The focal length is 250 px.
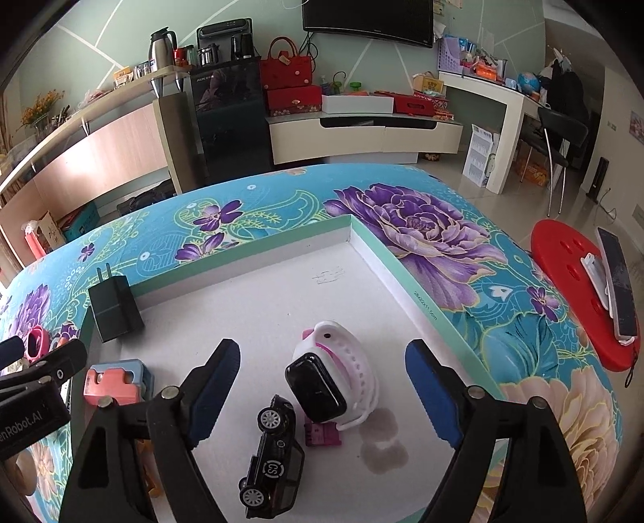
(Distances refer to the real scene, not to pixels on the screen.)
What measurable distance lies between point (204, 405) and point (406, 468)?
12.1 centimetres

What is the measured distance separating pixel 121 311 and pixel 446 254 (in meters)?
0.308

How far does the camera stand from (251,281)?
215 mm

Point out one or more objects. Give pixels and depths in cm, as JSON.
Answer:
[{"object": "green-rimmed tray", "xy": [387, 308], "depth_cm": 19.0}, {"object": "black toy car", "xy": [274, 463], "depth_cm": 9.2}]

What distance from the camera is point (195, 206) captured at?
30.8cm

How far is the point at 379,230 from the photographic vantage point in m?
0.258

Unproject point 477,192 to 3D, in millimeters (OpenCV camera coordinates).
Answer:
(990, -531, 1272)

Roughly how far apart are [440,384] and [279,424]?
7.8 cm

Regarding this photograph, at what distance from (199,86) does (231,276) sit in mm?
1093

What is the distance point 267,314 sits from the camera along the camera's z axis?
19.1cm

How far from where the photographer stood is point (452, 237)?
0.247 m

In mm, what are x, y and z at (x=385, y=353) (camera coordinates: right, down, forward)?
(46, 54, 164)

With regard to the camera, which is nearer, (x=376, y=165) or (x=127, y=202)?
(x=376, y=165)

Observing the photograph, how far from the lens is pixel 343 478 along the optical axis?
4.20 inches

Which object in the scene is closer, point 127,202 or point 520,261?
point 520,261

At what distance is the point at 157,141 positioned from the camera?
97.1 centimetres

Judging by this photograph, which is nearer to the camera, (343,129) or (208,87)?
(208,87)

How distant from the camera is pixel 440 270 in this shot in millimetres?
214
